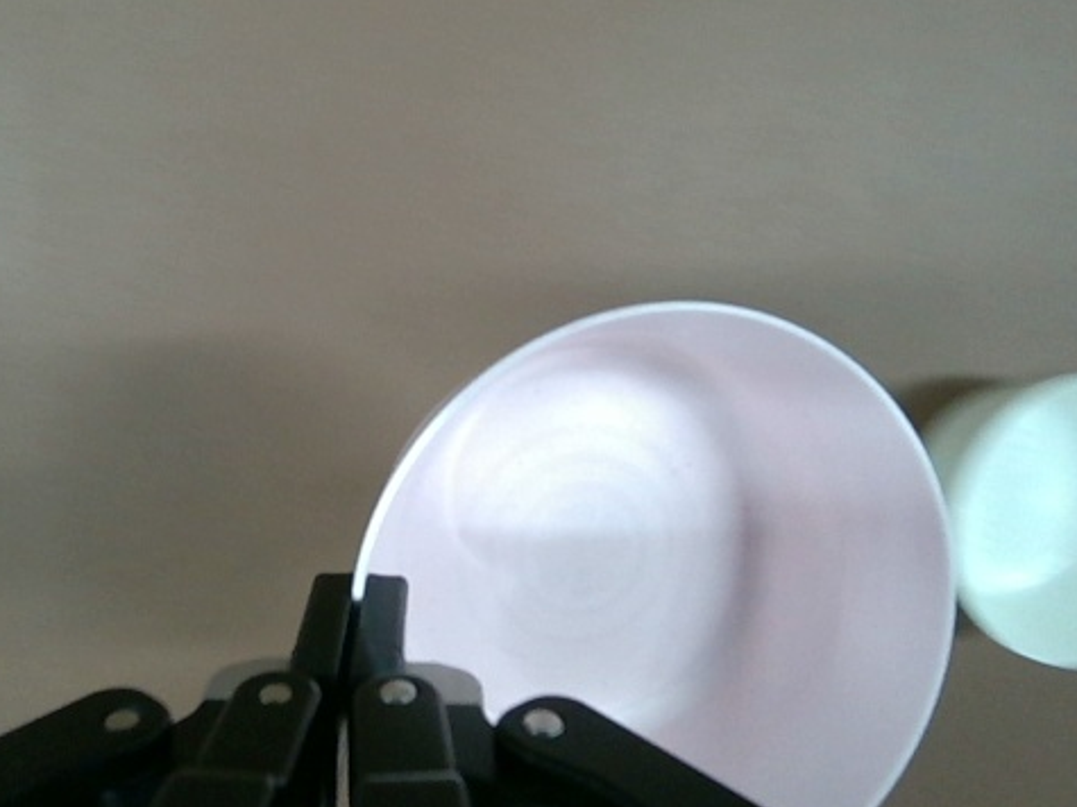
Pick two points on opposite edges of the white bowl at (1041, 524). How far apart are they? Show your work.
True size ≈ 10.7 cm
Edge pixels: (1028, 384), (1028, 658)
Size in pixels = 658 - 384 = 274 px
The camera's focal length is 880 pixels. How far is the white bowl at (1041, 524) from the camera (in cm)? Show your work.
Depth = focal length · true size / size in pixels = 880 · 10.7 / 274 = 34.4 cm
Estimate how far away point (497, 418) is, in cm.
19.9
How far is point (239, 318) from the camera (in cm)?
34.1
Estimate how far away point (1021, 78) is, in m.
0.369
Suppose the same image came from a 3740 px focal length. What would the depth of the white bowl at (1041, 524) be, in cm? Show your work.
Depth = focal length · true size / size in pixels = 3740 · 10.7 / 274 = 146.1 cm
